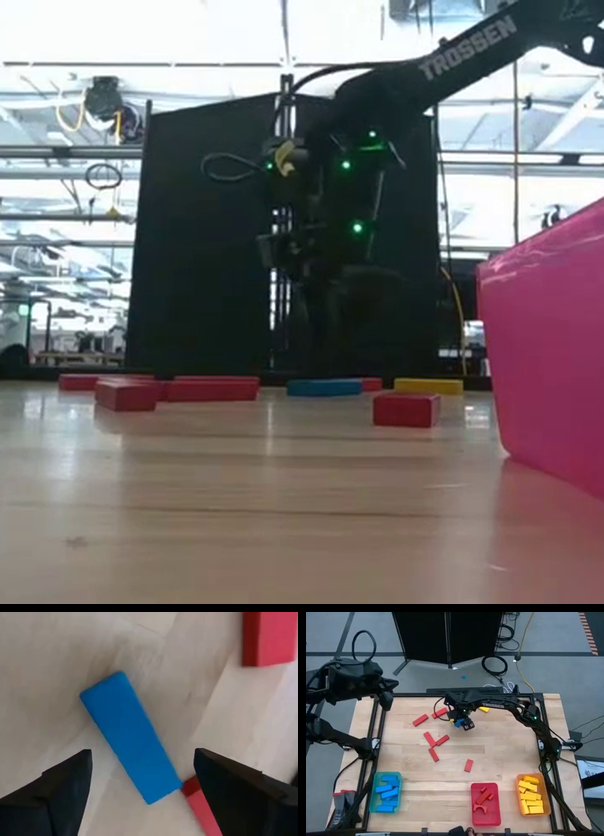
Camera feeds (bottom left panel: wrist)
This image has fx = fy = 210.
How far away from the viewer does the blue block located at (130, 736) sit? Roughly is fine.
13 cm
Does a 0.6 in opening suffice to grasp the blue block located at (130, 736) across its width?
nope
